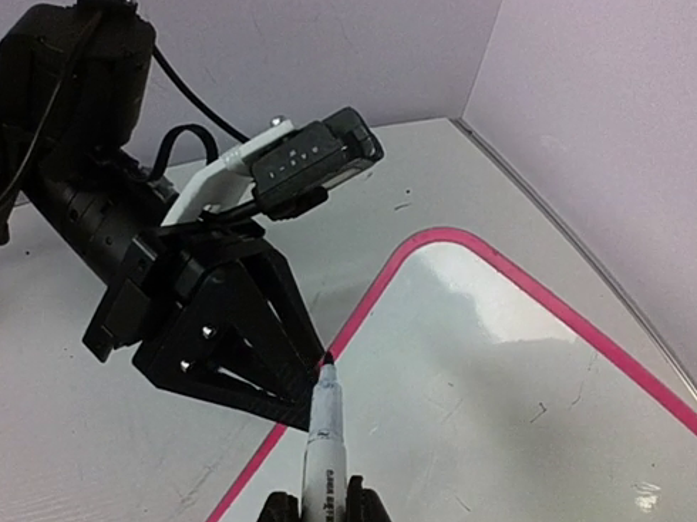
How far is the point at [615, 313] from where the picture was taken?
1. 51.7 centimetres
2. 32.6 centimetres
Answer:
1. 51.7 centimetres
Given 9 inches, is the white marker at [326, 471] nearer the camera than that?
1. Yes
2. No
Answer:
1. Yes
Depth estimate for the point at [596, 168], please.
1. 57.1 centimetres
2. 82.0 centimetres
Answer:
1. 57.1 centimetres
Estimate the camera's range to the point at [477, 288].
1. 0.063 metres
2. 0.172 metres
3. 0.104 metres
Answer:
2. 0.172 metres
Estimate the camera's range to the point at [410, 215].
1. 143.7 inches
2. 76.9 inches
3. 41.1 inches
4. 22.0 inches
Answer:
4. 22.0 inches
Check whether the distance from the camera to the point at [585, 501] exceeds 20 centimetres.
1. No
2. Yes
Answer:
1. No
